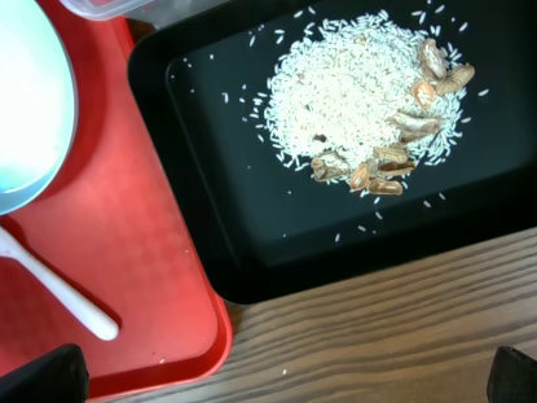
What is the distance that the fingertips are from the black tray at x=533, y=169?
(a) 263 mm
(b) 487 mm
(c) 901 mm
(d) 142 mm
a
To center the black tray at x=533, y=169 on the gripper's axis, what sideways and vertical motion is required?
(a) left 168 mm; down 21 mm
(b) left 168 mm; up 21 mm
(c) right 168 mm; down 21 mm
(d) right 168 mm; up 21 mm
c
